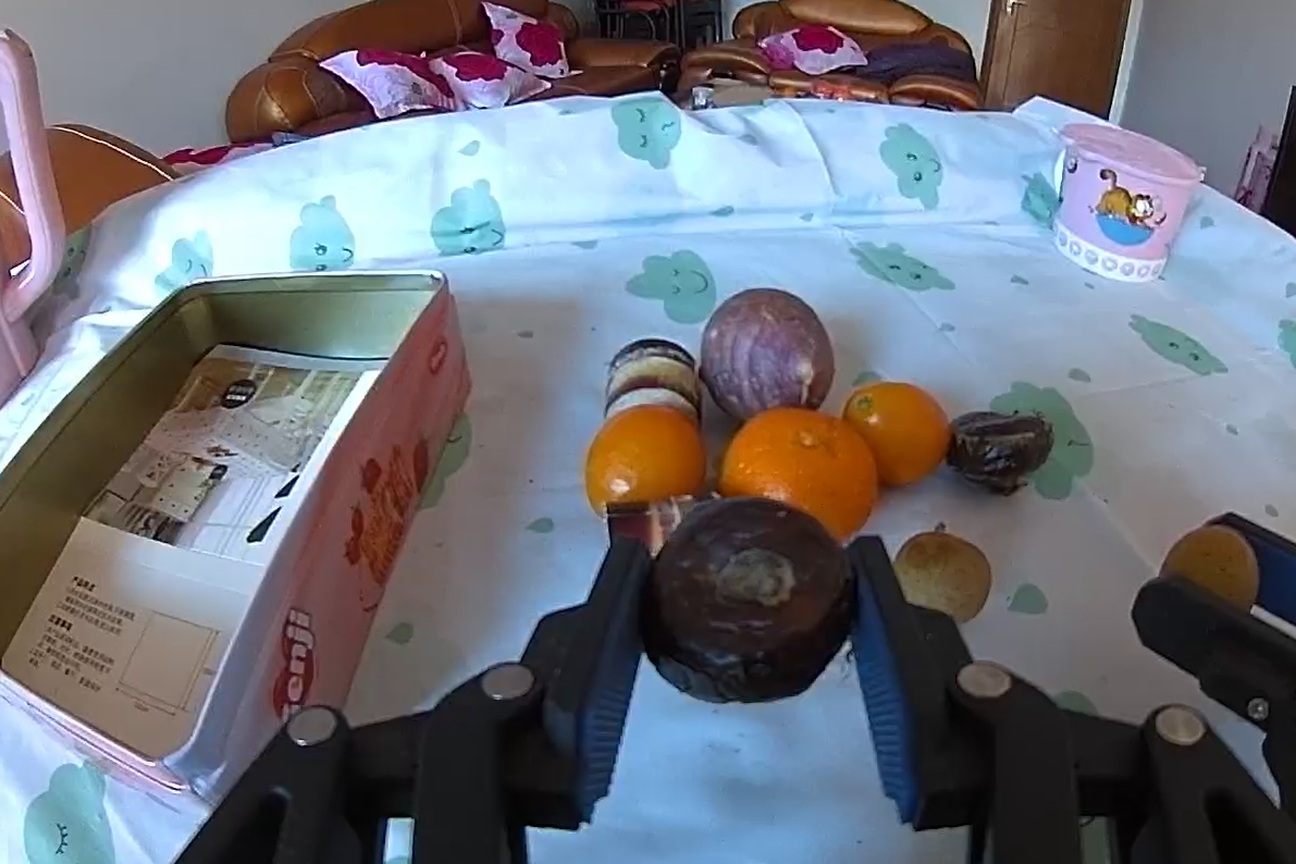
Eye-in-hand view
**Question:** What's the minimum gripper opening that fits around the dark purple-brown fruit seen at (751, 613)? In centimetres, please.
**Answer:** 3.3cm

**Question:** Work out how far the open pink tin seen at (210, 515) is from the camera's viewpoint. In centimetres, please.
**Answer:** 17.6cm

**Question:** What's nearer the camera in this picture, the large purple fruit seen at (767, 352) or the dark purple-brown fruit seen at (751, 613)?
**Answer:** the dark purple-brown fruit

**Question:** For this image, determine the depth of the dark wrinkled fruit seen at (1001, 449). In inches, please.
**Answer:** 7.9in

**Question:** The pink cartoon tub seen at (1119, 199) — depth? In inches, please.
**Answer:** 14.0in

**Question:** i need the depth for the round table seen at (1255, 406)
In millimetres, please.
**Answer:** 277mm

